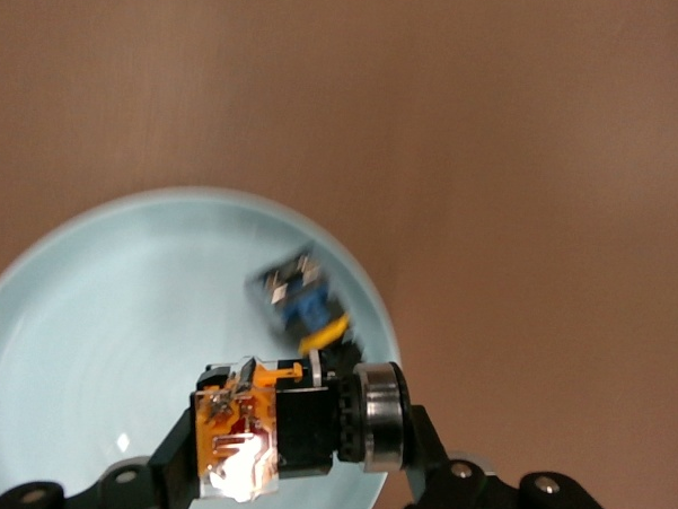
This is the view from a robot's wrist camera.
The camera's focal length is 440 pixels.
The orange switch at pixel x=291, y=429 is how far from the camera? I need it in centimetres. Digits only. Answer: 12.7
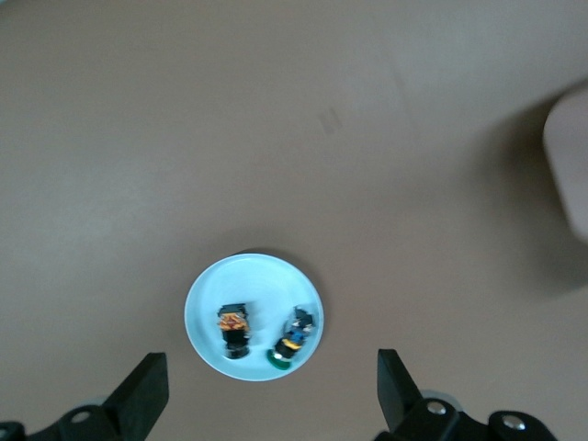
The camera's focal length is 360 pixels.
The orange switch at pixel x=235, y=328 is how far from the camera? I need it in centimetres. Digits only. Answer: 46.5
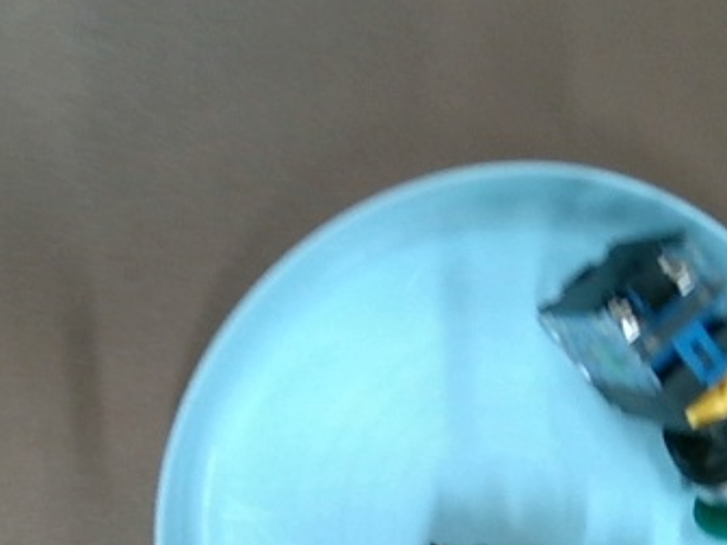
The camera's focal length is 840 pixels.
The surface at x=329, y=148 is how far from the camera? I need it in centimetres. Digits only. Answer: 21.9
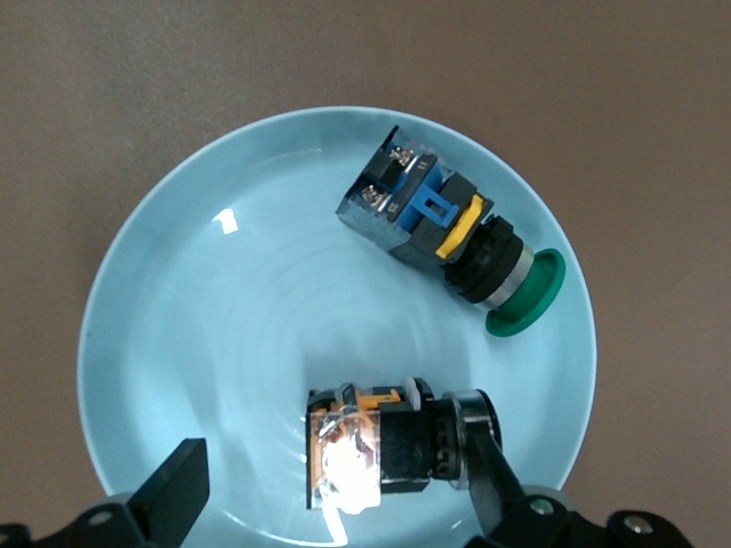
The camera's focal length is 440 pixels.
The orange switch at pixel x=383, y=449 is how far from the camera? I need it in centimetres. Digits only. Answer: 14.7
